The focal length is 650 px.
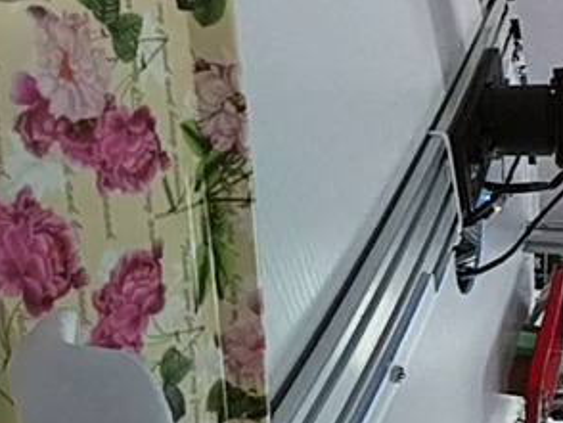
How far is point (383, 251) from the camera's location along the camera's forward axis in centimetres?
37.9

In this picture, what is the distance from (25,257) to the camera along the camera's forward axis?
0.166 meters

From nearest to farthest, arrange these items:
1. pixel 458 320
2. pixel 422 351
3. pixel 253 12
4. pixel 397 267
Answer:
1. pixel 253 12
2. pixel 397 267
3. pixel 422 351
4. pixel 458 320

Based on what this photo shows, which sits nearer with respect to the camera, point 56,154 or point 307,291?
point 56,154

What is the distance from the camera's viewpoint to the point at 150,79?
0.211 m

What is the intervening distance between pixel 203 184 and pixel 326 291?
0.124 meters

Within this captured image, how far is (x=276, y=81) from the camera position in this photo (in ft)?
0.949

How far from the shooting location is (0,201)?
0.158m

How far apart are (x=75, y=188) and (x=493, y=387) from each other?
0.655 meters

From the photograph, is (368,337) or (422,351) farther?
(422,351)

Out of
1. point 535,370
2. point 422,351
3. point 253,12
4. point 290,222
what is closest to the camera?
point 253,12

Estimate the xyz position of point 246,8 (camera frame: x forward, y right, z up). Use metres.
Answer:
(0.267, -0.013, 0.086)

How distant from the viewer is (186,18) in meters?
0.229

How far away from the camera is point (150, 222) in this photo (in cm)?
21.2

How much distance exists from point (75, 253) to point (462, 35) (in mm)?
492

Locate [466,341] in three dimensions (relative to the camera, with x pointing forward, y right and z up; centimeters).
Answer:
(58.5, 17.4, -11.8)

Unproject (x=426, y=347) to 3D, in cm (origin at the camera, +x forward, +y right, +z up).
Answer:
(47.4, 11.0, -9.9)

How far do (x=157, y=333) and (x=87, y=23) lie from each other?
4.16 inches

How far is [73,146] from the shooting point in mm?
181

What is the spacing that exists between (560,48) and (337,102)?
1.479ft

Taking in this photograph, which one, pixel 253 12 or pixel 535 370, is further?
pixel 535 370

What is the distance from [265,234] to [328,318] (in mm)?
82

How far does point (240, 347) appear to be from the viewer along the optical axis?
0.253 meters
